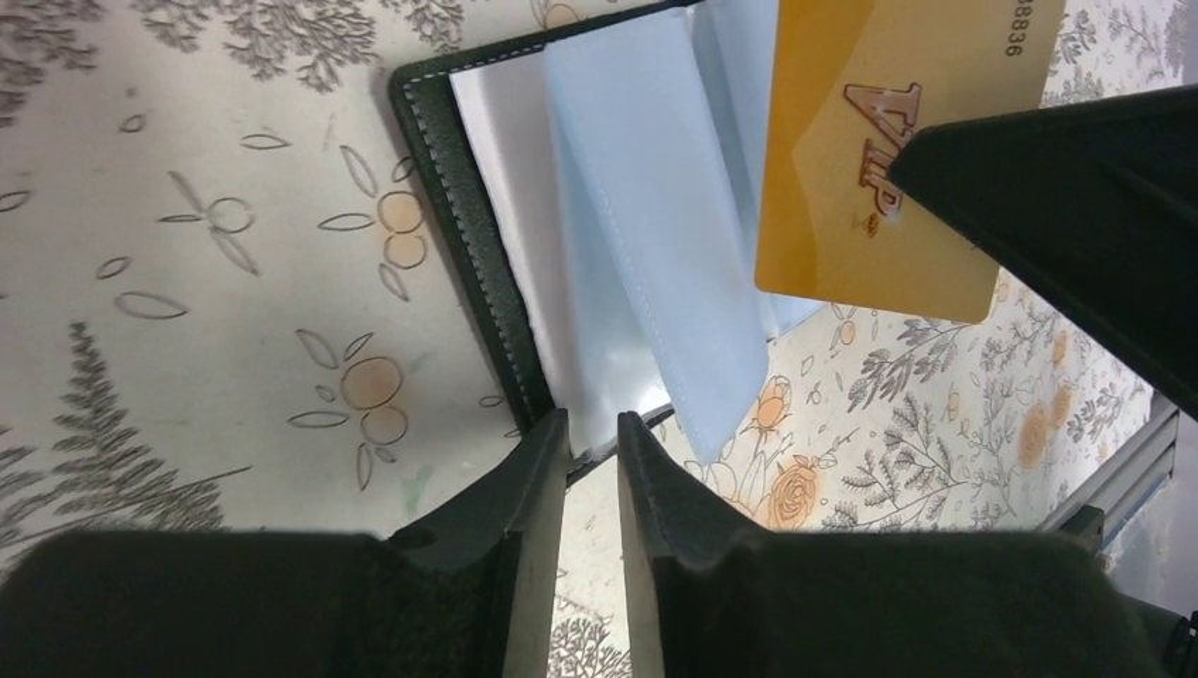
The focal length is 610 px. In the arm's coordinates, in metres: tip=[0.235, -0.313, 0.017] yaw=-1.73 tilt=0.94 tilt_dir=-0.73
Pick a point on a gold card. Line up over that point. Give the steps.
Gold card: pixel (892, 67)
Spot straight below the gripper: (576, 415)
Gap right in the picture ≈ 0.044 m
Gap up in the picture ≈ 0.080 m
Picture right, in the arm's axes = (cos(yaw), sin(yaw)) = (cos(-1.73), sin(-1.73)) = (-0.159, -0.987)
Picture up, in the arm's axes = (-sin(yaw), cos(yaw)) = (0.987, -0.159)
Move = gap right × picture right + gap up × picture up = 0.044 × (-0.159, -0.987) + 0.080 × (0.987, -0.159) = (0.072, -0.056) m
Goal = tip + move = (0.235, -0.313) + (0.072, -0.056) = (0.307, -0.369) m
Length of the move = √(0.072² + (-0.056)²) = 0.091 m
Lined up already (within 0.02 m)? 0.091 ≥ 0.02, so no
